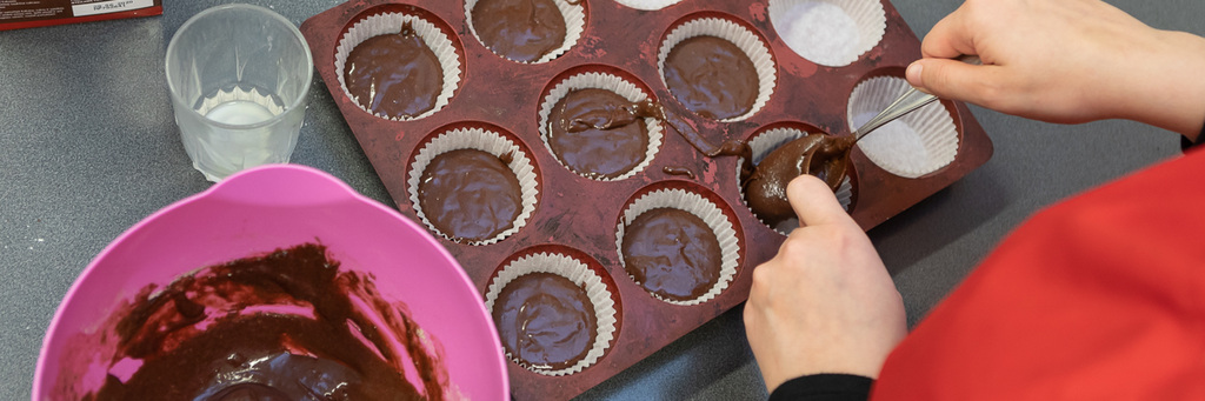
Would you say the point at (583, 85) sits under 0.34 m away from the camera? Write 1 for yes and 0 for no.
Answer:
0
Would you say the chocolate batter in liner seen at (552, 312) sits under 1.2 m away from the camera? Write 1 for yes and 0 for no.
Answer:
1
Would you say the point at (261, 89) sits under 0.2 m away from the camera? Write 1 for yes and 0 for no.
Answer:
0
Would you say the point at (818, 333) sits under 0.3 m away from the camera? Write 1 for yes and 0 for no.
Answer:
0
Would you say the point at (28, 46) sits under 0.8 m away from the camera? Write 1 for yes and 0 for no.
Answer:
1
How far is the point at (28, 46) from the chocolate batter in liner seen at (552, 312), in m?
Answer:
0.283 m.
